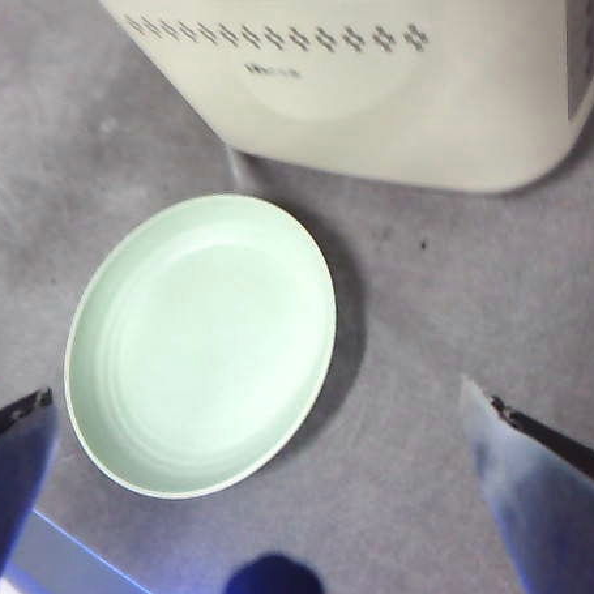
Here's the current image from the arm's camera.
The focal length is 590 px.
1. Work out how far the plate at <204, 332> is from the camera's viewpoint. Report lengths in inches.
Estimated at 15.5 inches.
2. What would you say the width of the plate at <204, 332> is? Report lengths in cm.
Approximately 19.5 centimeters.
